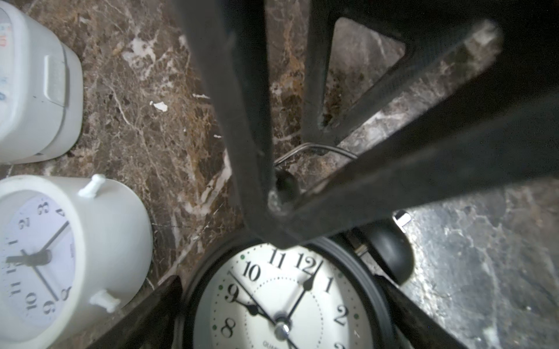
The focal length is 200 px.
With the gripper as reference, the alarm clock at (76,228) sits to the left.
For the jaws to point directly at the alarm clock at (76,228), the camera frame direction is up.
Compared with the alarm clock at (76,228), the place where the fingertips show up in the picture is lower.
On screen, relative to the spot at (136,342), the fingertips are higher.
